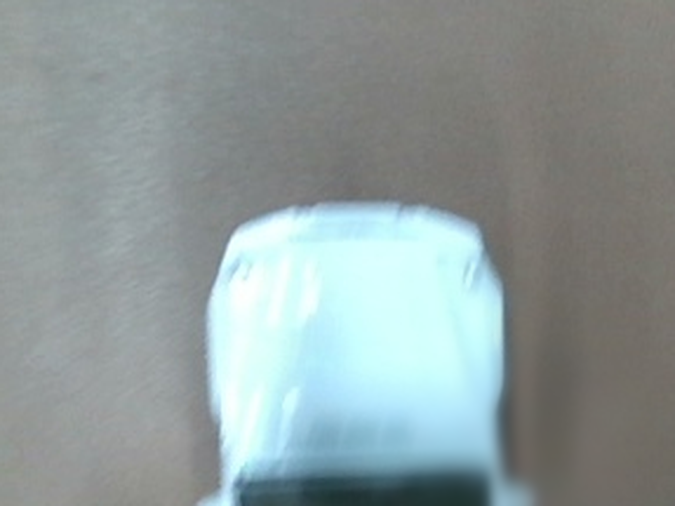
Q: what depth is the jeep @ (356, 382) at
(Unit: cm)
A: The jeep @ (356, 382) sits about 15.2cm away.
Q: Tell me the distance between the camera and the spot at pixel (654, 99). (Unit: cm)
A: Close to 17.3cm.
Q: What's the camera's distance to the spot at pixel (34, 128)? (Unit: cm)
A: 17.3cm from the camera.
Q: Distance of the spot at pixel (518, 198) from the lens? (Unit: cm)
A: It's 17.3cm away.
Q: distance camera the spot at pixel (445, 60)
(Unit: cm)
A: The spot at pixel (445, 60) sits about 17.3cm away.
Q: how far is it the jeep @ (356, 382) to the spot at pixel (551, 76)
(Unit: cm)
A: About 6.9cm apart.
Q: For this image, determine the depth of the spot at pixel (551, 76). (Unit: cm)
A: Roughly 17.3cm.
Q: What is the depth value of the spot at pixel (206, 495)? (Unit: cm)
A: The camera is 17.4cm from the spot at pixel (206, 495).
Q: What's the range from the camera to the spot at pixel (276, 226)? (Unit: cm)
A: Looks like 17.1cm.
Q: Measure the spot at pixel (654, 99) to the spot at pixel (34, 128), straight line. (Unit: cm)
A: Somewhere around 11.5cm.
